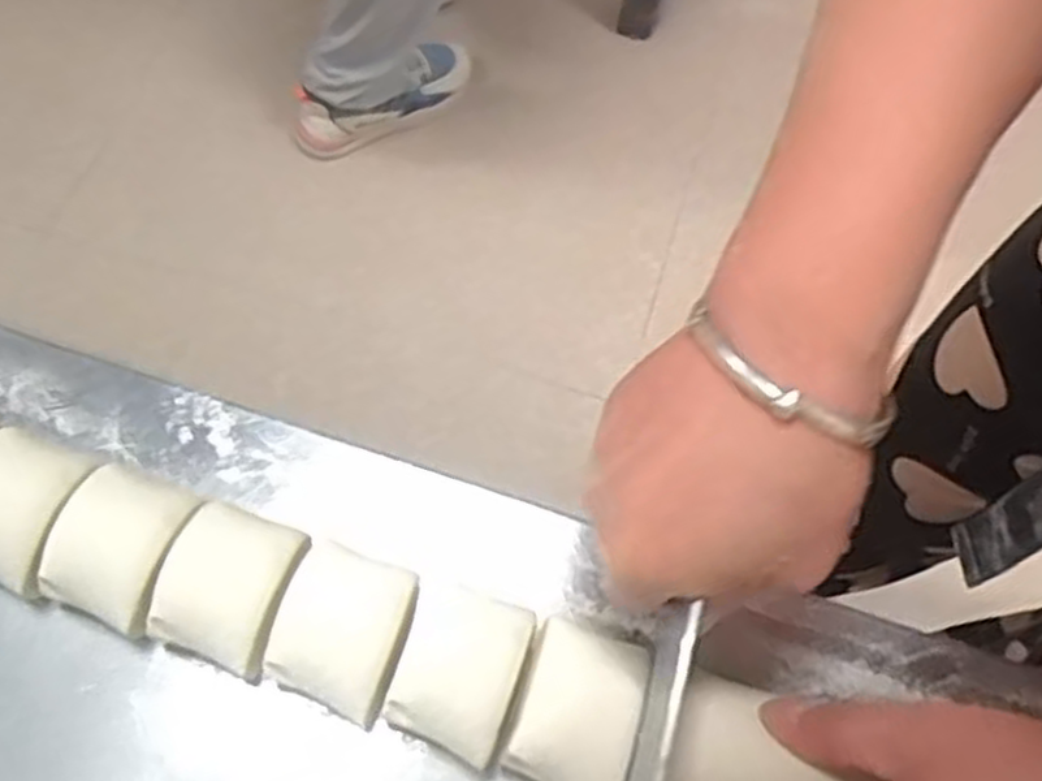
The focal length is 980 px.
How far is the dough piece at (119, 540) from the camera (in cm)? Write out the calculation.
Edge pixels: (145, 475), (84, 613)
Physical size ≈ 5.6 cm
Size in pixels = √((145 - 84)² + (613 - 475)²) = 151 px
Depth = focal length · physical size / size in pixels = 980 · 5.6 / 151 = 36.3 cm
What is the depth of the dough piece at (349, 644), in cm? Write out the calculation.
Edge pixels: (365, 557), (314, 700)
Physical size ≈ 5.5 cm
Size in pixels = √((365 - 314)² + (700 - 557)²) = 152 px
Depth = focal length · physical size / size in pixels = 980 · 5.5 / 152 = 35.5 cm
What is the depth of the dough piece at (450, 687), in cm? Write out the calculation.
Edge pixels: (484, 596), (435, 746)
Physical size ≈ 5.6 cm
Size in pixels = √((484 - 435)² + (746 - 596)²) = 158 px
Depth = focal length · physical size / size in pixels = 980 · 5.6 / 158 = 34.7 cm
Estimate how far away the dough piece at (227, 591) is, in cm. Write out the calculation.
Edge pixels: (252, 514), (197, 656)
Physical size ≈ 5.7 cm
Size in pixels = √((252 - 197)² + (656 - 514)²) = 152 px
Depth = focal length · physical size / size in pixels = 980 · 5.7 / 152 = 36.8 cm
